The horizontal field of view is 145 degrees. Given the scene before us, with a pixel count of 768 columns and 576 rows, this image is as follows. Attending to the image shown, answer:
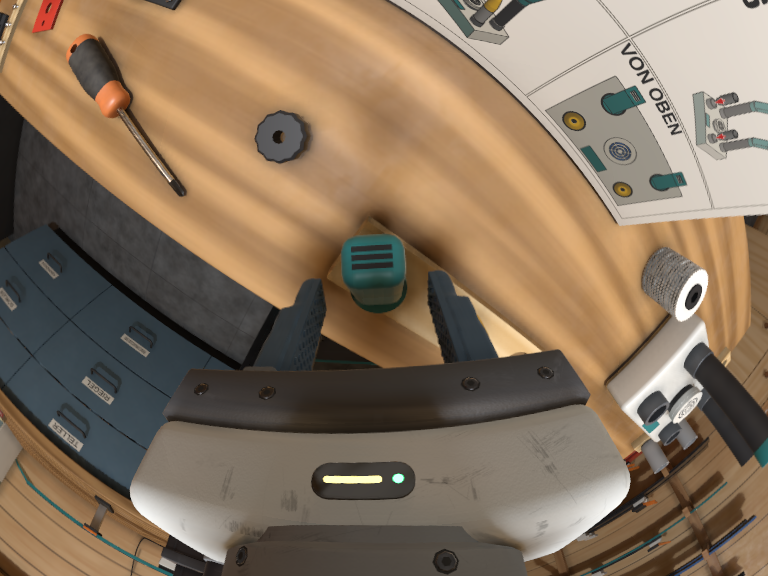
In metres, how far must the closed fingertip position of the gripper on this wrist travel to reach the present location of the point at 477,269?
0.107

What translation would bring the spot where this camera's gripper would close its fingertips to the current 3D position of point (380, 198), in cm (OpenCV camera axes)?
(0.2, -6.4, 4.3)

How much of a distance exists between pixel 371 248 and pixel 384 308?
0.074 metres

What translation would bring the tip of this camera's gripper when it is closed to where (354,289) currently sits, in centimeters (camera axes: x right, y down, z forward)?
(-0.9, -0.1, -2.6)

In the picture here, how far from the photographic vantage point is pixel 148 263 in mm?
1069

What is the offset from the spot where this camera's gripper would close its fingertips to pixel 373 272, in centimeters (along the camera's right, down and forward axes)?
(0.0, -0.8, -3.2)

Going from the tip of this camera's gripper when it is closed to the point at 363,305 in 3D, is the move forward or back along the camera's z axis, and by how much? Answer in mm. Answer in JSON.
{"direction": "forward", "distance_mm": 35}

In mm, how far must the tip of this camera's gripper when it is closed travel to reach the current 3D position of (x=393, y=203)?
77

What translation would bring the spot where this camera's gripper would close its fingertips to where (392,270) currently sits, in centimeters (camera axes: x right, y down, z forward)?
(0.8, -0.9, -3.2)

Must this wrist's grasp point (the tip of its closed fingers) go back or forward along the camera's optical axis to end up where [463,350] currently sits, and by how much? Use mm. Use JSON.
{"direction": "back", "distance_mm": 64}

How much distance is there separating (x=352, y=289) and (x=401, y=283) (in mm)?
23

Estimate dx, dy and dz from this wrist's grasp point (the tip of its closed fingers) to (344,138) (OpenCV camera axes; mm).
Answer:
(-22, -102, 23)

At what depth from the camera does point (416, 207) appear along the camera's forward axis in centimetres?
21.1

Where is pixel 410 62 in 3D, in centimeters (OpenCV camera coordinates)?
(1.8, -14.9, 16.2)

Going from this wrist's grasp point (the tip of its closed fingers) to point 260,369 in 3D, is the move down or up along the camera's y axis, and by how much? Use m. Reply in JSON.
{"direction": "down", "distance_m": 0.025}

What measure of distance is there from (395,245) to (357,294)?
3.4 cm

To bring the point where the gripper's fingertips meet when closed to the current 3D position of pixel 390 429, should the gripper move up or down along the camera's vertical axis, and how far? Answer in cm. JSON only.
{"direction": "down", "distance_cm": 2.9}

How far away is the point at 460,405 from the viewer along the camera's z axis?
0.063 m

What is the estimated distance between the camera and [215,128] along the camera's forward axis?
0.177 meters

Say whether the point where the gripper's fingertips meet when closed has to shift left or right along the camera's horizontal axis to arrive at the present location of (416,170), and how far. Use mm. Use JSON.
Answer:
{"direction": "right", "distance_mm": 27}
